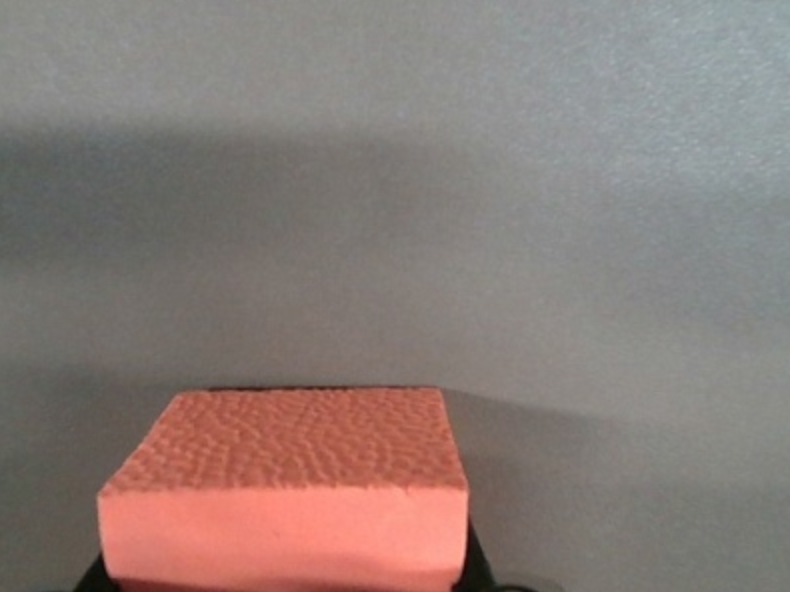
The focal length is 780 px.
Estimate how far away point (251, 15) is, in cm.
16.7
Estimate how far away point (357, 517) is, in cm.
11.6
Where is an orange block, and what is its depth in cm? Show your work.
Location: (281, 527)
Endpoints: (105, 555), (463, 555)
Apparent size = 463 − 105 = 358 px
Actual size ≈ 5.5 cm
Depth = focal length × actual size ÷ apparent size = 780 × 5.5 ÷ 358 = 12.0 cm
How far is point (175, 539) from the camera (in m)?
0.117
